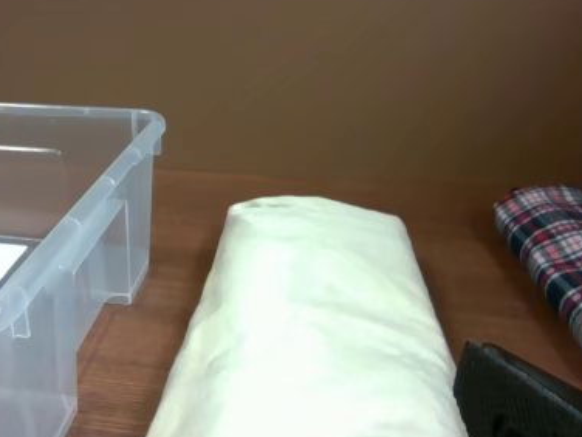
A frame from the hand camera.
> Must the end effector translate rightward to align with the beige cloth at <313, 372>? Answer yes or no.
yes
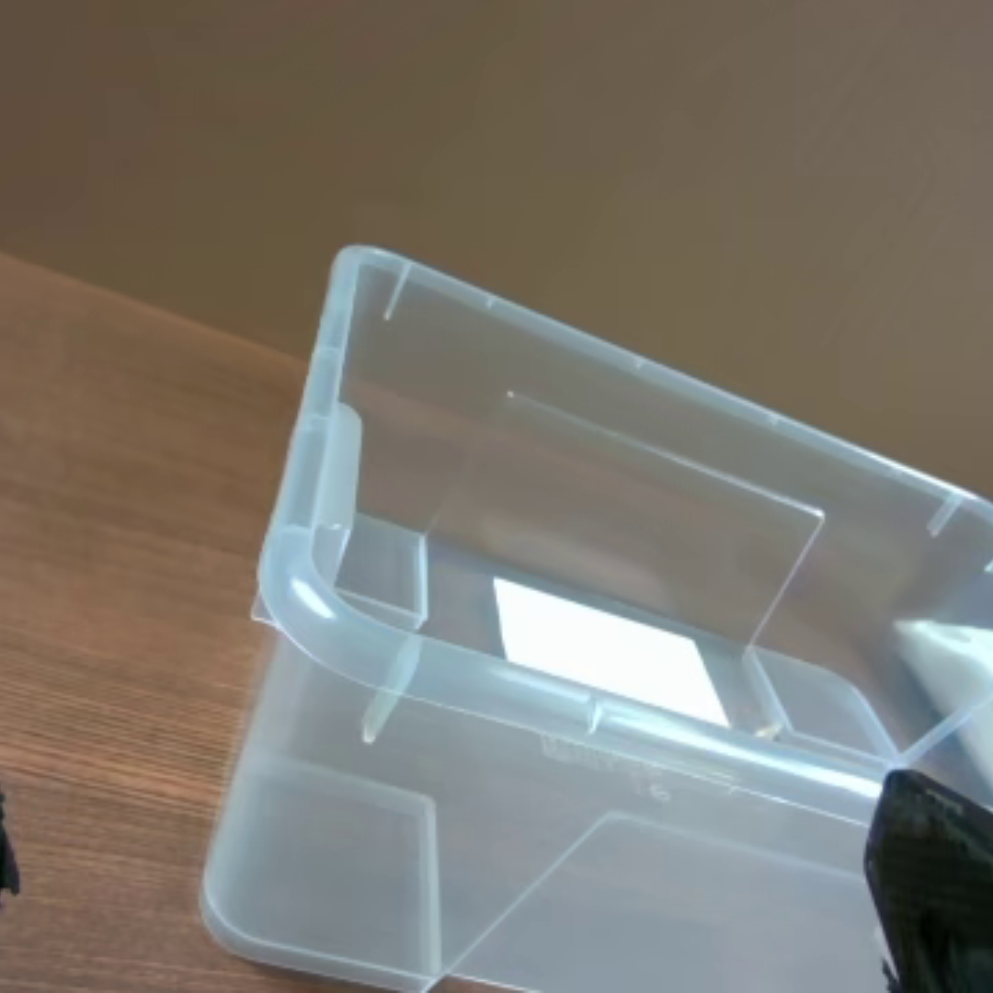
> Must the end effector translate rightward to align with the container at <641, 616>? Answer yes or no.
yes
